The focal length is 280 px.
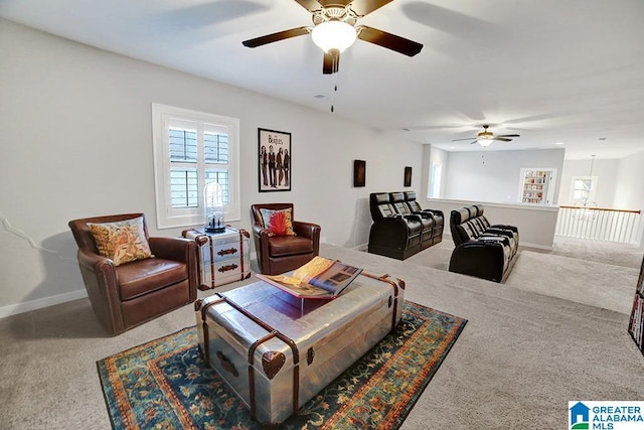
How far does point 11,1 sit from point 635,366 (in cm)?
492

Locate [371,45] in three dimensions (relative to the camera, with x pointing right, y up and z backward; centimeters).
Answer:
(42, 144, -235)

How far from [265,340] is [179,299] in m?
1.53

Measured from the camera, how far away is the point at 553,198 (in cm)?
797

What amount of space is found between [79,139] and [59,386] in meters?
2.06

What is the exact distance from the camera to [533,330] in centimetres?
226

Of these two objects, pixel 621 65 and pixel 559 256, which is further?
pixel 559 256

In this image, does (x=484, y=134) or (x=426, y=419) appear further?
(x=484, y=134)

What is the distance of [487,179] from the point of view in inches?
363

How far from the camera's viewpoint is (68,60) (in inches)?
95.7

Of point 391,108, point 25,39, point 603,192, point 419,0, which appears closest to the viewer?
point 419,0

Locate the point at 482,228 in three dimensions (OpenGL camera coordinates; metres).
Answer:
(3.04, -0.25, -5.23)

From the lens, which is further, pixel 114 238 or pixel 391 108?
pixel 391 108

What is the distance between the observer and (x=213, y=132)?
11.3 ft

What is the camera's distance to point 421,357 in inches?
74.0

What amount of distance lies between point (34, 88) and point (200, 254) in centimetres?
194

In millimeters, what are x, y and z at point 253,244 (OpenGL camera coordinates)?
(-1012, -429, -4055)

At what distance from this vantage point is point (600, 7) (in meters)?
1.73

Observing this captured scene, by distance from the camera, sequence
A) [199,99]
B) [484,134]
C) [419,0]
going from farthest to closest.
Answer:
[484,134] > [199,99] > [419,0]

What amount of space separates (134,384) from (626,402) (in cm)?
279

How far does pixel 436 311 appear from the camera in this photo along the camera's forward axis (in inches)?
100

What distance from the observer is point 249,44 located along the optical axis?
1.86 m

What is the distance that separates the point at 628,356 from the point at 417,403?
1.70 metres
